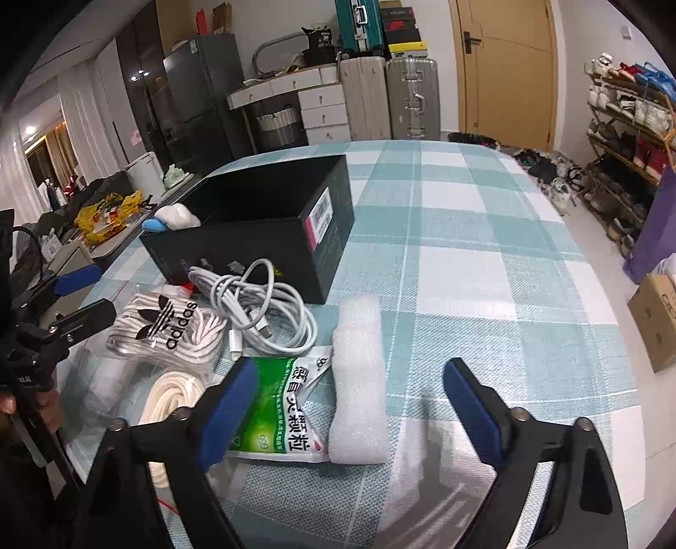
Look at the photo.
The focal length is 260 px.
I need to know which of pixel (162, 342) and pixel (354, 164) is farther from the camera. Reply in plain English.

Between pixel (354, 164) and pixel (162, 342), the one that lies farther from the camera is pixel (354, 164).

If you measured from the camera, would pixel (279, 257) or pixel (404, 99) be closer? Reply in plain English.

Of pixel (279, 257) and pixel (404, 99), the shallower in depth is pixel (279, 257).

Length of the straight line joining pixel (279, 257) and pixel (404, 99)? Reply in plain English.

The estimated distance from pixel (404, 99) to pixel (279, 257) is 176.7 cm.

camera to pixel (510, 148) distance pls
Reply in plain English.

Pixel (510, 148) is at a depth of 169.6 cm.

Need depth of pixel (198, 280) from the camera. Reply in plain English.

The range from the camera to pixel (198, 280) is 18.4 cm.

